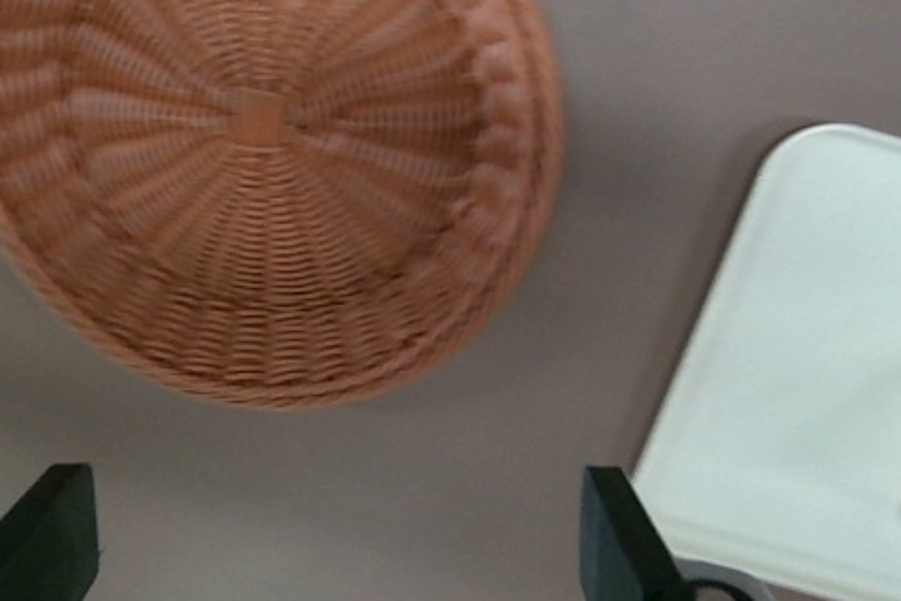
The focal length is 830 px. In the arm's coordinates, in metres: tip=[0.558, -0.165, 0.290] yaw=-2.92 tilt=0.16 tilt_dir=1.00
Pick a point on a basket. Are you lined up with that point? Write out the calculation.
Basket: at (260, 96)
Where the gripper would land: (441, 168)
Error right in the image ≈ -0.093 m
Error up in the image ≈ 0.036 m
Image right, in the arm's axes = (cos(yaw), sin(yaw)) = (cos(-2.92), sin(-2.92)) = (-0.976, -0.220)
Image up, in the arm's axes = (-sin(yaw), cos(yaw)) = (0.220, -0.976)
Move = error right × image right + error up × image up = -0.093 × (-0.976, -0.220) + 0.036 × (0.220, -0.976) = (0.099, -0.015) m
New position = tip + move = (0.558, -0.165) + (0.099, -0.015) = (0.657, -0.180) m
Distance to move = √(0.099² + (-0.015)²) = 0.100 m
Lined up (within 0.02 m)? 0.100 ≥ 0.02, so no
